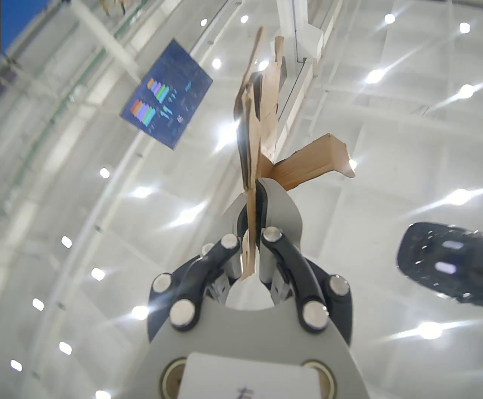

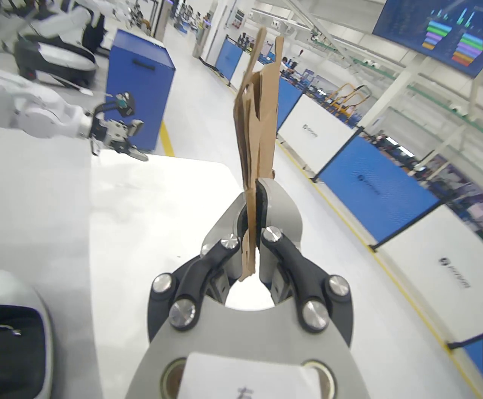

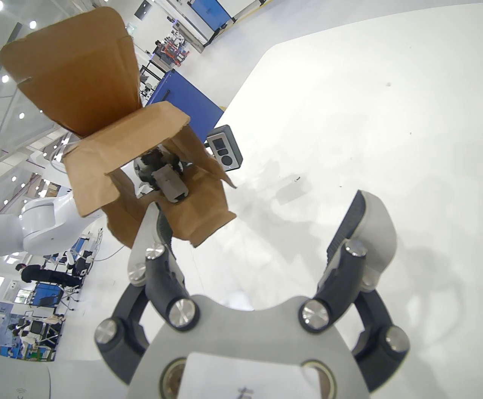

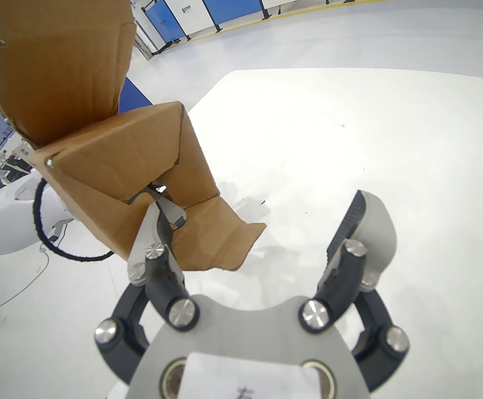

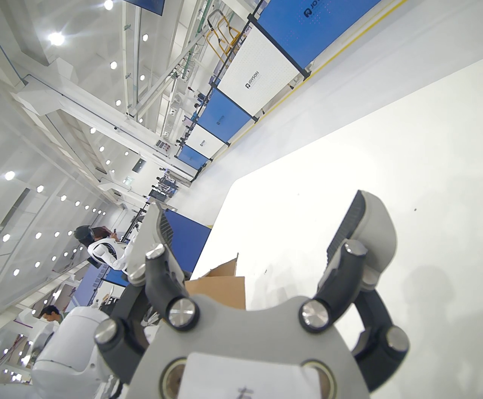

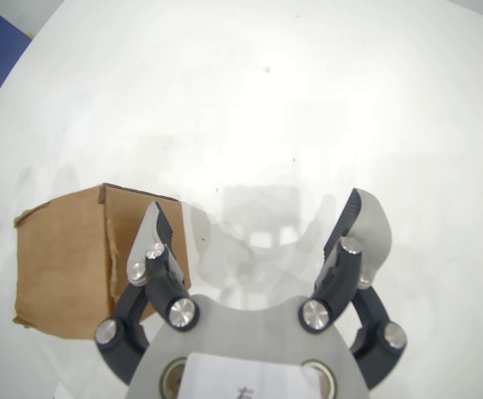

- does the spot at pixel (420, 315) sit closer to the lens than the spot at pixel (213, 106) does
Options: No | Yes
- Yes
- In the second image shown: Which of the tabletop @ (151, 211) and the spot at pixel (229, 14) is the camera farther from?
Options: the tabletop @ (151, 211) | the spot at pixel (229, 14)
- the spot at pixel (229, 14)
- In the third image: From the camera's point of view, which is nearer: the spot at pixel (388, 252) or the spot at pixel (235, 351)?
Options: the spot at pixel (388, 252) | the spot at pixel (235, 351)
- the spot at pixel (235, 351)
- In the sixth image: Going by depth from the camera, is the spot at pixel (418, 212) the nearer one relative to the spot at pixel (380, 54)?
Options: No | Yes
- Yes
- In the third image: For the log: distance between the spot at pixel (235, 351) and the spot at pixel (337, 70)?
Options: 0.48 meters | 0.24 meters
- 0.48 meters
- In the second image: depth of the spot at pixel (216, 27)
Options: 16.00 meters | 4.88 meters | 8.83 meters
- 4.88 meters
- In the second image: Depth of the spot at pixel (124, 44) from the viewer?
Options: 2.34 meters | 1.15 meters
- 1.15 meters
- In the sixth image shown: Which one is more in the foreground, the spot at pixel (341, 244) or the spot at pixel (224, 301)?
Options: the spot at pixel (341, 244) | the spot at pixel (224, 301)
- the spot at pixel (341, 244)
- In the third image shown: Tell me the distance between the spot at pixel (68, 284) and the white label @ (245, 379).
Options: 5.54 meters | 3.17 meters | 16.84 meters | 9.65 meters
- 5.54 meters
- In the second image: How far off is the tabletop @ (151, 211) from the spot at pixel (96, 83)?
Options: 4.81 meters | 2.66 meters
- 2.66 meters
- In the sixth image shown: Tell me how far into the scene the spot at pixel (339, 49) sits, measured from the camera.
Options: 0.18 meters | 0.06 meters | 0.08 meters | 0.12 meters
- 0.18 meters
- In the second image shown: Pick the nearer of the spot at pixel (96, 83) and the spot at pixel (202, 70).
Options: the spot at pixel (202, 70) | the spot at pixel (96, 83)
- the spot at pixel (96, 83)
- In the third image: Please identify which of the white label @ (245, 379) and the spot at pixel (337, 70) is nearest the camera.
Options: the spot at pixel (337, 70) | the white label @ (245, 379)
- the white label @ (245, 379)
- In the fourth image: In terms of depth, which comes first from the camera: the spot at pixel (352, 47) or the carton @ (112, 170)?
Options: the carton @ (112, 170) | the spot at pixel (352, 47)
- the carton @ (112, 170)
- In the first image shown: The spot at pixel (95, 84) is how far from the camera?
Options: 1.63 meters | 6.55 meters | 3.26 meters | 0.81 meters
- 3.26 meters
